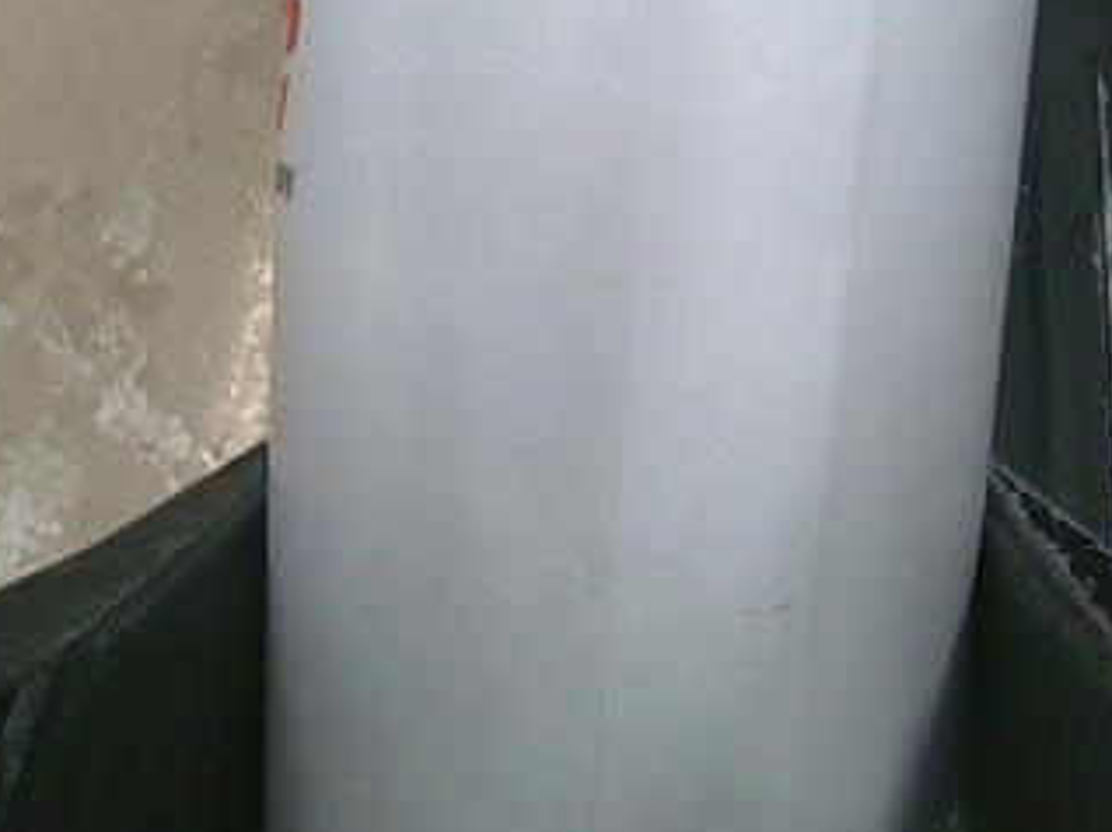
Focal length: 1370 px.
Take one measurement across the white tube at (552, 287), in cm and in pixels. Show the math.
Physical size ≈ 5.5 cm
Endpoints: (278, 277), (1002, 306)
Apparent size = √((1002 − 278)² + (306 − 277)²) = 725 px
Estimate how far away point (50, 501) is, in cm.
30.0
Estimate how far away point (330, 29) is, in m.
0.096
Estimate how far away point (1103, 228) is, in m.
0.369
